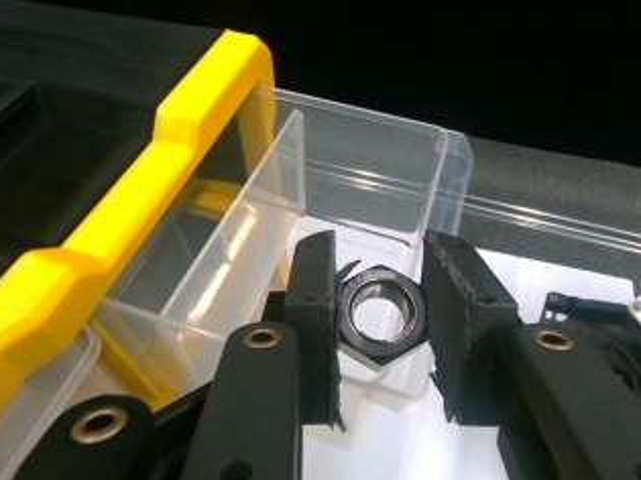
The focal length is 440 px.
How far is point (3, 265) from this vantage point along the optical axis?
11.7 cm

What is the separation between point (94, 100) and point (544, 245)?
1.425 meters

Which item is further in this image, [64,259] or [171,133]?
[171,133]

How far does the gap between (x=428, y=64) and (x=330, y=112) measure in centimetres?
122.4

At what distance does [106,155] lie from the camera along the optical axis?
156mm

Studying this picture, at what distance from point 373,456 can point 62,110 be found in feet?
1.123

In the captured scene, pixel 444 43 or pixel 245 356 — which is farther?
pixel 444 43

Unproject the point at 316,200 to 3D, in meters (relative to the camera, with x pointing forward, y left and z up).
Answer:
(0.245, 0.002, 0.022)

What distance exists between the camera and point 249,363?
0.211 feet

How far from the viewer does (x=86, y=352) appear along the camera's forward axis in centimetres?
13.0

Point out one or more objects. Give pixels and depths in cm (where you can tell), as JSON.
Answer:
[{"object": "clear drawer", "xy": [369, 169]}, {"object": "dark hex nut", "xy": [379, 312]}, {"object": "organiser", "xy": [114, 230], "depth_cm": 13.5}]

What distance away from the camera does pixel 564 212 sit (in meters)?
1.438

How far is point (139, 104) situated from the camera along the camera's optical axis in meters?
0.161

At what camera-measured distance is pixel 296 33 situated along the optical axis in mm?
1313

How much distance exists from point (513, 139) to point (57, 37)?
1.467 m

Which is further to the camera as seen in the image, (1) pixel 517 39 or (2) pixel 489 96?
(2) pixel 489 96

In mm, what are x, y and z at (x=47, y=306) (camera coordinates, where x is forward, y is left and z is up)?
(112, 68, -16)

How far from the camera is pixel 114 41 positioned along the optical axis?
0.188 metres
